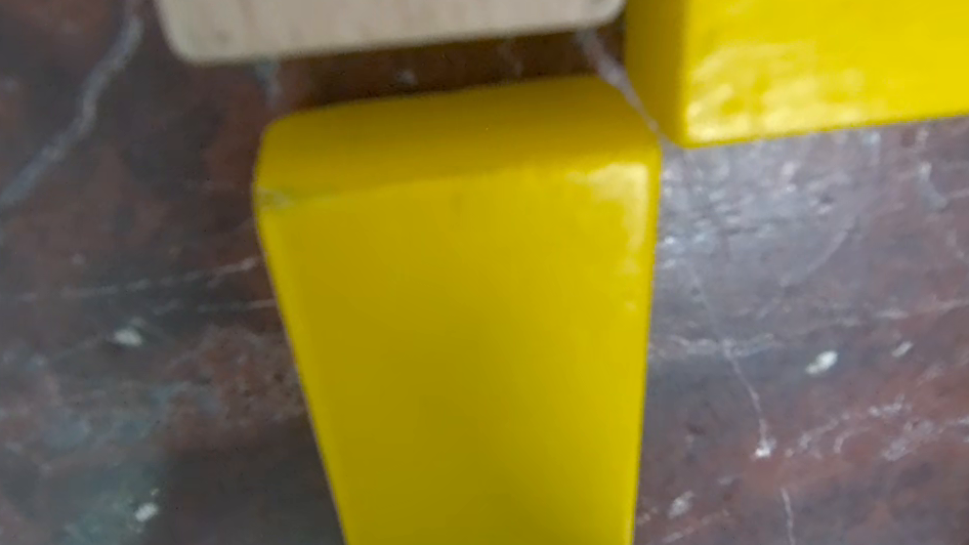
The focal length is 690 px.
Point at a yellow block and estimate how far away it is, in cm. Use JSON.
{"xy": [453, 215], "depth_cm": 5.3}
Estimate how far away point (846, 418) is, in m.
0.092
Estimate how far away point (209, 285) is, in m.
0.068
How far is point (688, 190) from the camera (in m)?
0.070
